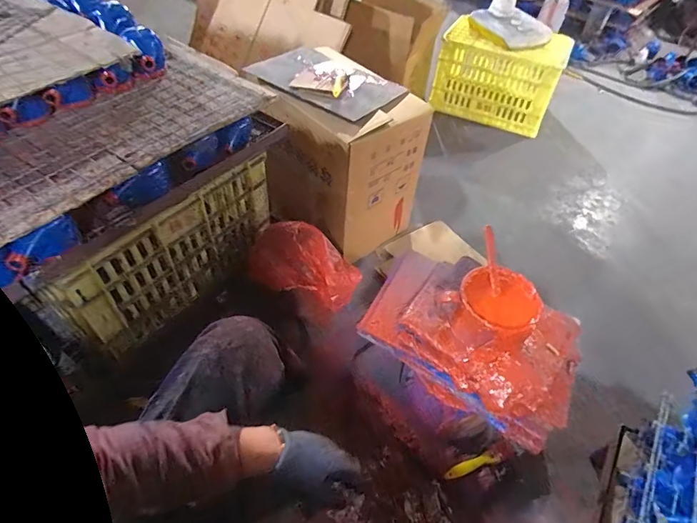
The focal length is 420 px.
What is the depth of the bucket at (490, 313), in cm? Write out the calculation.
Opposite edges: (453, 311), (542, 311)
Actual size parallel to the image plane ≈ 15.9 cm
Size in the image = 542 - 453 = 89 px
Distance from the camera = focal length * actual size / size in the image = 420 * 15.9 / 89 = 75.0 cm
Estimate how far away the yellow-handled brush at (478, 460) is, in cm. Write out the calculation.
Opposite edges: (445, 479), (511, 445)
Actual size parallel to the image plane ≈ 15.1 cm
Size in the image = sqrt((511 - 445)^2 + (479 - 445)^2) = 74 px
Distance from the camera = focal length * actual size / size in the image = 420 * 15.1 / 74 = 85.7 cm
